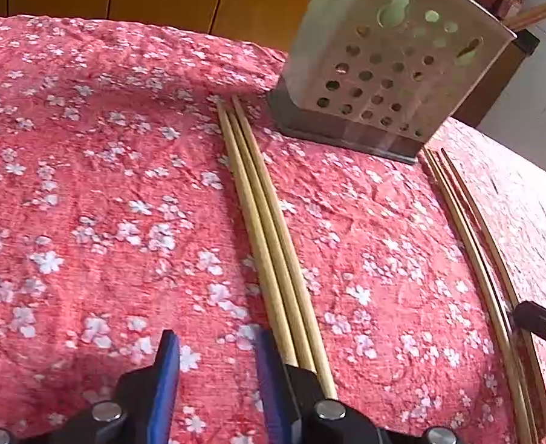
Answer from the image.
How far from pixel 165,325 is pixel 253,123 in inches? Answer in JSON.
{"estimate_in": 6.1}
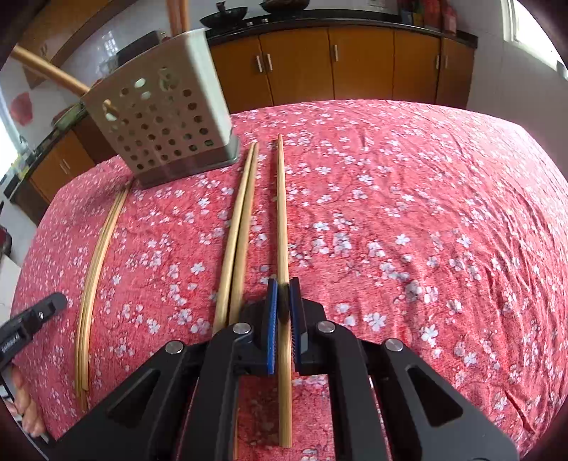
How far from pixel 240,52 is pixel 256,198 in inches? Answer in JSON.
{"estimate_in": 46.8}
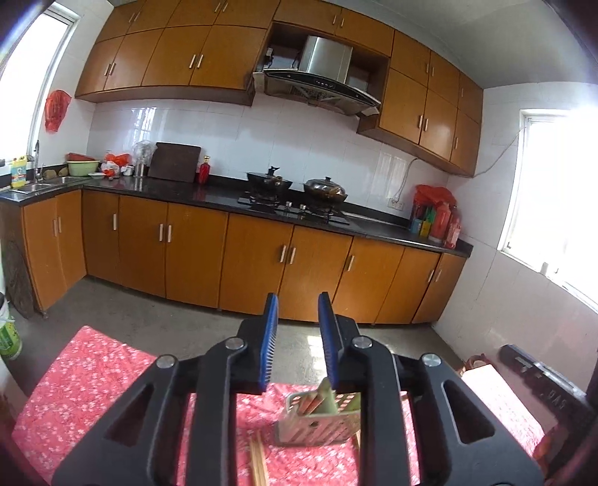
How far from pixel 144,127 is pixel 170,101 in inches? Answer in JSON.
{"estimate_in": 12.3}
